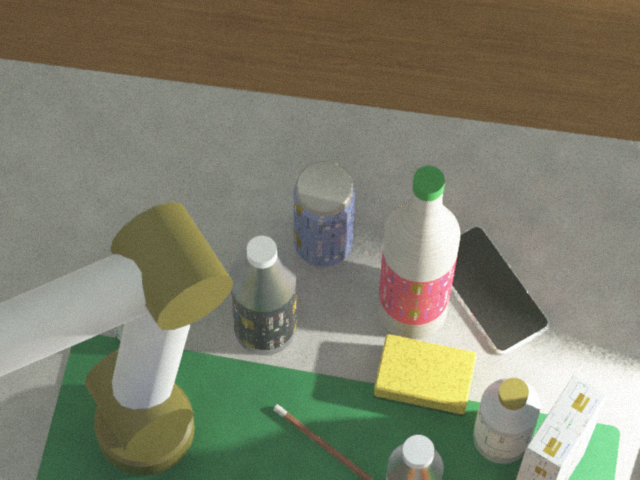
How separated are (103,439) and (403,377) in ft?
1.05

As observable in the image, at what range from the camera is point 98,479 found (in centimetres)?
195.9

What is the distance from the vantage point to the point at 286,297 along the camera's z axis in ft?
6.27

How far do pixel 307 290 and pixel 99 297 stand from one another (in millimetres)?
439

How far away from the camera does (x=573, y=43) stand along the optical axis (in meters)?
3.29

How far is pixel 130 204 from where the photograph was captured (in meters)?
2.10

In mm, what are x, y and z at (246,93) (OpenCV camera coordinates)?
(-85, -169, 2167)

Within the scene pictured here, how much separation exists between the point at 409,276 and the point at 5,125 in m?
0.54

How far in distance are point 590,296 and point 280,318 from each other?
35.6 centimetres

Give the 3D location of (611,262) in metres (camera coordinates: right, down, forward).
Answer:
(0.323, 0.025, 2.076)

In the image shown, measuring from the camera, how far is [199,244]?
1.66 metres

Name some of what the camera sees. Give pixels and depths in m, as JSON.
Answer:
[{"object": "phone", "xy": [494, 294], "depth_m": 2.049}, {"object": "jar", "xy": [323, 213], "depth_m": 1.953}]

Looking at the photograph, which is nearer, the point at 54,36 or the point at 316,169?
the point at 316,169

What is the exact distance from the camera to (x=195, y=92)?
85.30 inches

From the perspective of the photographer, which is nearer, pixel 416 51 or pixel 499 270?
pixel 499 270

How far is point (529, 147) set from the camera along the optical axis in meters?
2.14

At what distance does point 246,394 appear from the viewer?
6.567 ft

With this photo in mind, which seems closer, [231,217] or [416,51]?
[231,217]
